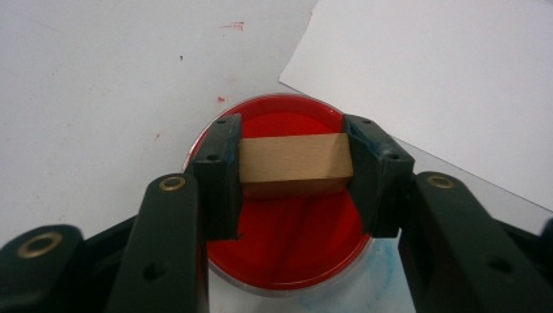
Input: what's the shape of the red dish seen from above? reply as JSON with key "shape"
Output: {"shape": "circle"}
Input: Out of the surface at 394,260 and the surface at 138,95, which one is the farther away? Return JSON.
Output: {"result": "surface at 138,95"}
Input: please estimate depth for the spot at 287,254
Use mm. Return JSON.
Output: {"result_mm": 103}
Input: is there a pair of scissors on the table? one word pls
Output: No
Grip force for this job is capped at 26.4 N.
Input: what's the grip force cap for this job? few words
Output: 26.4 N max
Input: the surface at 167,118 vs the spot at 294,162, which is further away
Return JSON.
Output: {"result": "surface at 167,118"}
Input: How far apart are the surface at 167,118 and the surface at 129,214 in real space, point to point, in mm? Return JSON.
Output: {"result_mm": 47}
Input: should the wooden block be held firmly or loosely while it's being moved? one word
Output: Firmly
